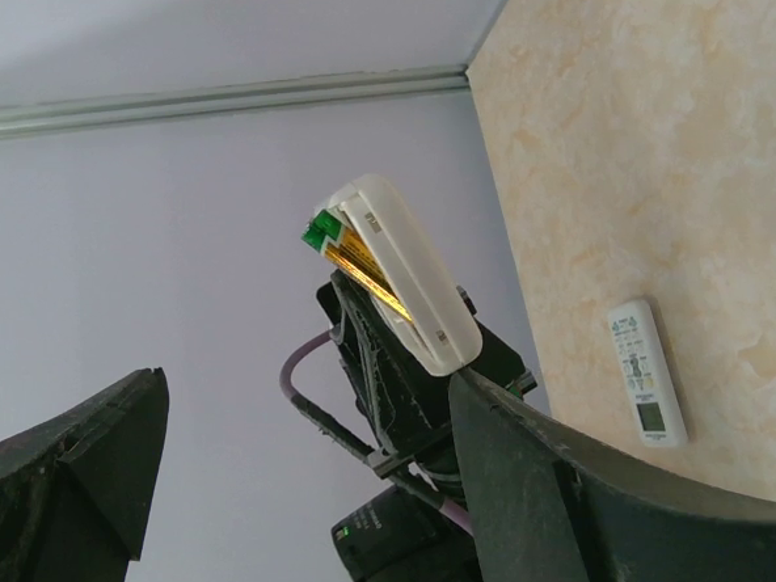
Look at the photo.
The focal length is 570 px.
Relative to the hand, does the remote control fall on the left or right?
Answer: right
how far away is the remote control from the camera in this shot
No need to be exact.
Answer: roughly 13 cm
